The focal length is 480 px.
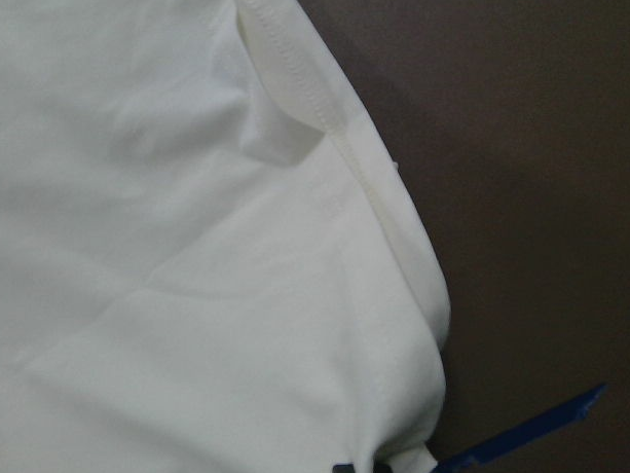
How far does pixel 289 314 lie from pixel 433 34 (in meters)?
0.141

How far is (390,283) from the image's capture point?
177 mm

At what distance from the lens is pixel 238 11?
21.5cm

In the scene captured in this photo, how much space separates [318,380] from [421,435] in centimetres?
5.1

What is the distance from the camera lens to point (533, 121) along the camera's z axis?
209 millimetres

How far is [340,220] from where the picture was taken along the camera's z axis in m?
0.207

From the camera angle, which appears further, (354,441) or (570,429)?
(570,429)

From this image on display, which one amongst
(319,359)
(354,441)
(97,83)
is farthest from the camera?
(97,83)

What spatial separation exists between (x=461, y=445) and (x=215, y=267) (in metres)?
0.141

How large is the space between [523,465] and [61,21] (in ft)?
0.988

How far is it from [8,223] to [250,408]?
155 mm

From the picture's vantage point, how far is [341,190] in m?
0.209

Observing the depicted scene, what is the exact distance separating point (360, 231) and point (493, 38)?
105 millimetres

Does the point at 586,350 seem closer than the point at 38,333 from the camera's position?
Yes

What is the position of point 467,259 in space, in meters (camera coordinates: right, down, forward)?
(0.070, 0.011, 0.217)

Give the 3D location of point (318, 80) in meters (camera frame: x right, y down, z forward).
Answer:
(0.001, -0.070, 0.213)

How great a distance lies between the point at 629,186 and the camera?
20.5cm

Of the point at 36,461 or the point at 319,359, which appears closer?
the point at 319,359

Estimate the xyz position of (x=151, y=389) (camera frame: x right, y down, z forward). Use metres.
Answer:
(-0.077, 0.072, 0.225)

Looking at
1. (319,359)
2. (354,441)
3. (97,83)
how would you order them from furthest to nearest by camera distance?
(97,83) → (319,359) → (354,441)

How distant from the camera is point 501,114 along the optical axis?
211 millimetres

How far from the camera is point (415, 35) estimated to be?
21.3 centimetres

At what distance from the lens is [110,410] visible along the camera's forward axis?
0.746 ft
